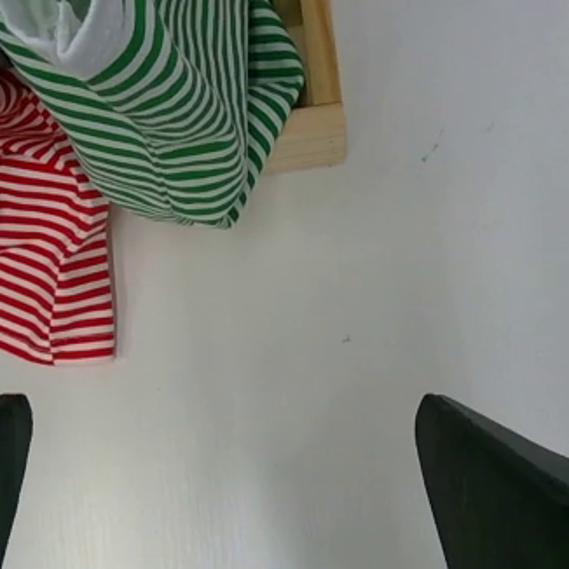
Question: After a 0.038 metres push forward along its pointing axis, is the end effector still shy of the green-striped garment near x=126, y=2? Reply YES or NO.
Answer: YES.

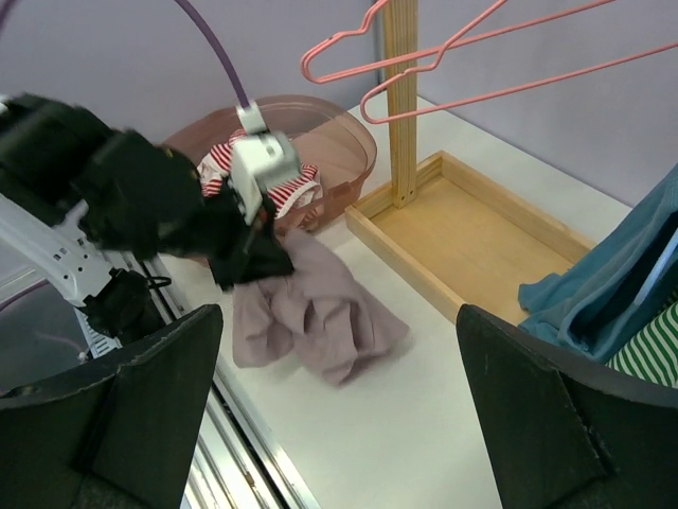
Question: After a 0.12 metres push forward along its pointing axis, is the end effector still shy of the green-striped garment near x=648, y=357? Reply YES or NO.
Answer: NO.

